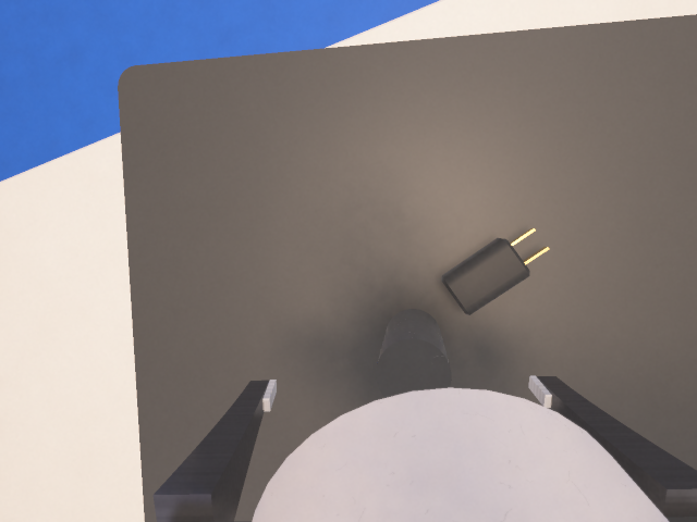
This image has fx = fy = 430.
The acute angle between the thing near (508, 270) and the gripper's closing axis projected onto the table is 35°.
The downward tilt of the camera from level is 81°.
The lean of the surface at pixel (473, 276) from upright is 88°.
